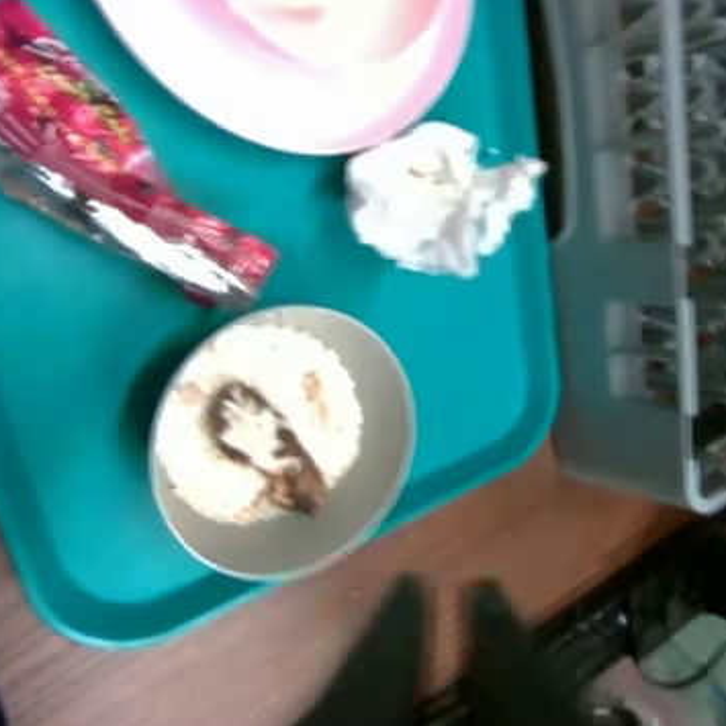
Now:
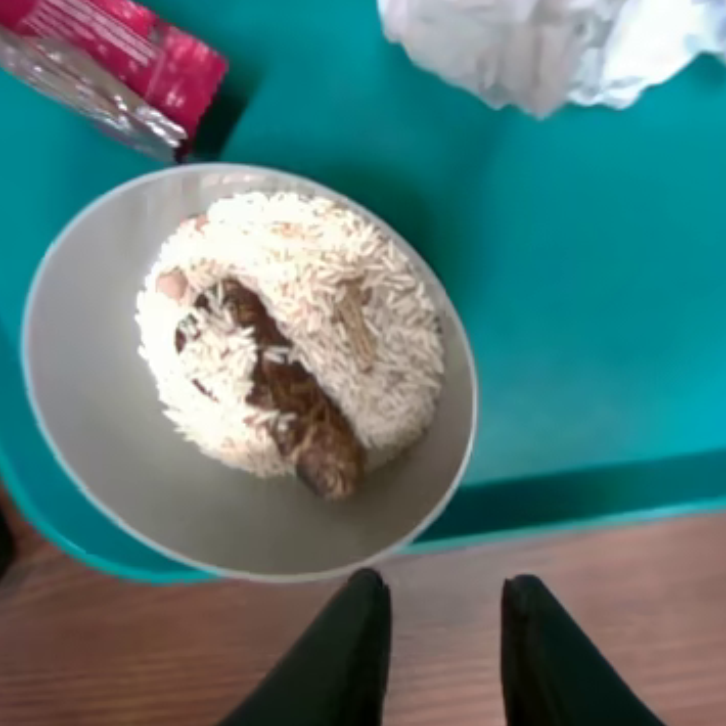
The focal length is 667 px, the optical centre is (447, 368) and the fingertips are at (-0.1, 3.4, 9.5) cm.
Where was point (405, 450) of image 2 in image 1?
[344, 475]
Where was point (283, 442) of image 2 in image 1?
[293, 477]
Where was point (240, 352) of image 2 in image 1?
[267, 424]
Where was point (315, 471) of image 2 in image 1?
[308, 495]
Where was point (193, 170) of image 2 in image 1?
[261, 311]
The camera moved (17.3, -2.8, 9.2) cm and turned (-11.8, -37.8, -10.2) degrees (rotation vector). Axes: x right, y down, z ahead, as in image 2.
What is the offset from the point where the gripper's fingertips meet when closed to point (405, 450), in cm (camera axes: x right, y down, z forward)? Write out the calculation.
Same point in image 1: (344, 475)
Lens distortion: small
Without the rotation = (344, 475) rotated by (11.8, 37.8, 10.2) degrees = (807, 358)
Shift in x = 807 − 405 = 402 px
Pixels from centre = 807 − 447 = 360 px
Depth = (focal length × move right − pixels from centre × move ahead) / shift = (667 × 17.3 − 360 × 9.2) / 402 = (11539.1 − 3312) / 402 = 8227.1 / 402 = 20.5 cm
Right of the camera = (x − centre x) × depth / focal length = (405 − 447) × 20.5 / 667 = -1.3 cm
Down from the camera = (y − centre y) × depth / focal length = (450 − 368) × 20.5 / 667 = 2.5 cm
Offset = (right, down, depth) − fingertips = (-1.3, 2.5, 20.5) − (-0.1, 3.4, 9.5) = (-1.2, -0.9, 11.0) cm
Is that point where the fingertips would close? no
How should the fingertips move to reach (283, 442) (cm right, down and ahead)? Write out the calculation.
Same point in image 1: (293, 477)
Lens distortion: small
Without the rotation = (293, 477) rotated by (11.8, 37.8, 10.2) degrees = (748, 348)
Shift in x = 748 − 283 = 465 px
Pixels from centre = 748 − 447 = 301 px
Depth = (focal length × move right − pixels from centre × move ahead) / shift = (667 × 17.3 − 301 × 9.2) / 465 = (11539.1 − 2769.2) / 465 = 8769.9 / 465 = 18.9 cm
Right of the camera = (x − centre x) × depth / focal length = (283 − 447) × 18.9 / 667 = -4.6 cm
Down from the camera = (y − centre y) × depth / focal length = (442 − 368) × 18.9 / 667 = 2.1 cm
Offset = (right, down, depth) − fingertips = (-4.6, 2.1, 18.9) − (-0.1, 3.4, 9.5) = (-4.5, -1.3, 9.4) cm
Is that point where the fingertips would close? no
